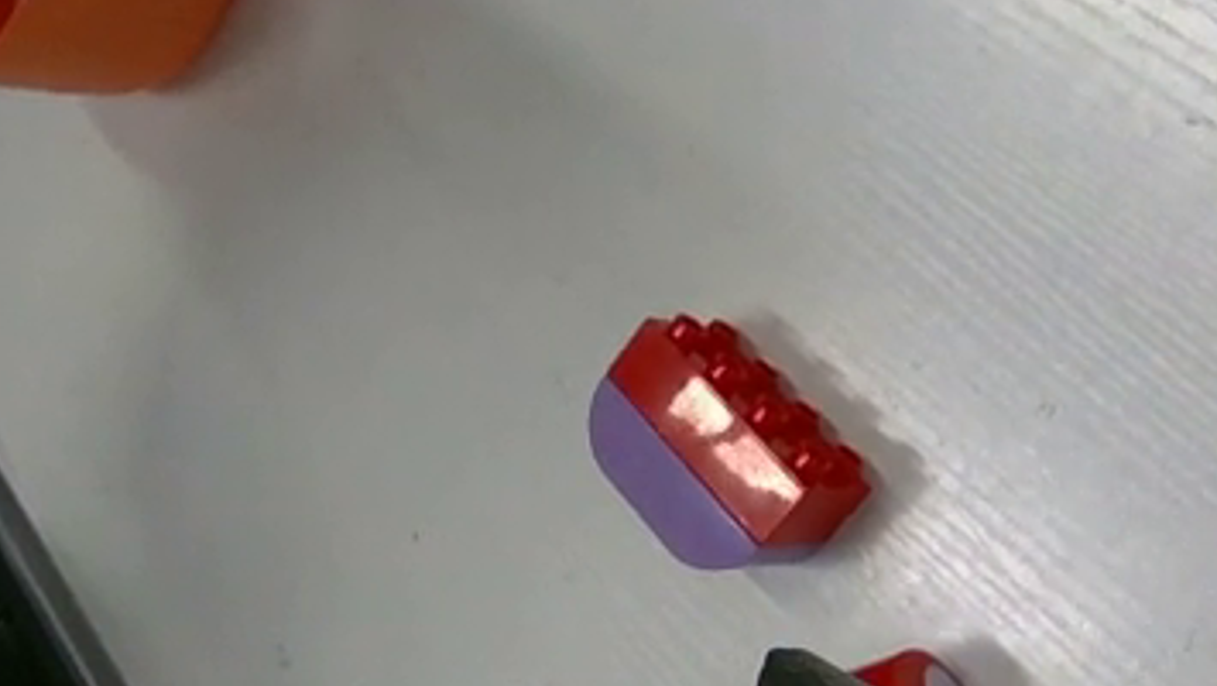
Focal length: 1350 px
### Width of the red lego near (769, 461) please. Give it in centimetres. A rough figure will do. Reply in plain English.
The red lego near (769, 461) has a width of 3 centimeters.

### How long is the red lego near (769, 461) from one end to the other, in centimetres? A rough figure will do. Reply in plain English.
The actual length of the red lego near (769, 461) is close to 7 centimeters.

